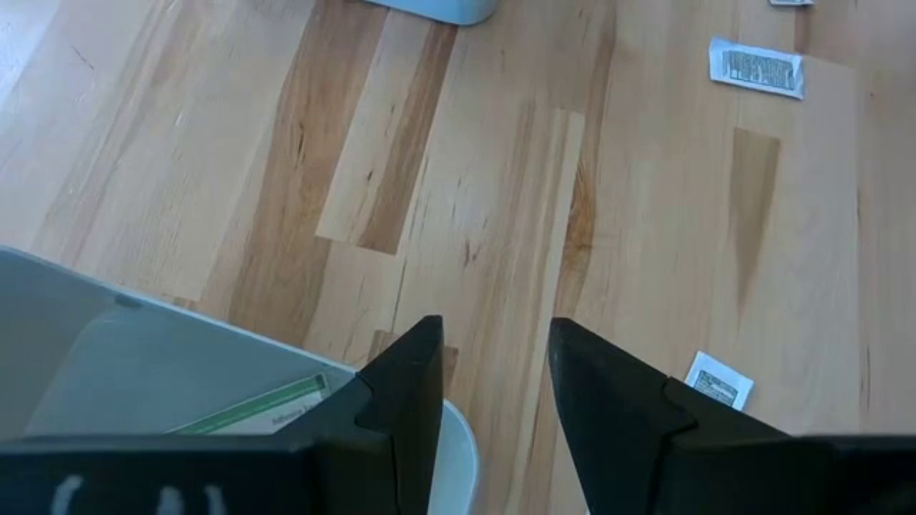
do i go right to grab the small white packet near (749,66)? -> yes
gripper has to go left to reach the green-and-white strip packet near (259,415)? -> yes
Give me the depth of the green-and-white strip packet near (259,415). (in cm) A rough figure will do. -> 22
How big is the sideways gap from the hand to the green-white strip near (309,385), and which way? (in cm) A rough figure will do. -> 8 to the left
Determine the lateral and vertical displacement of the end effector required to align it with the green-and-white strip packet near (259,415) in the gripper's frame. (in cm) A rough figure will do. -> 11 to the left / 9 down
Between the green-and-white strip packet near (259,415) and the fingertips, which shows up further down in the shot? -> the green-and-white strip packet near (259,415)
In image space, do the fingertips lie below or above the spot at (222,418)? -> above
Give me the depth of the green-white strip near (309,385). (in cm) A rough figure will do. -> 22
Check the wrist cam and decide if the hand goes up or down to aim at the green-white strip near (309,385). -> down
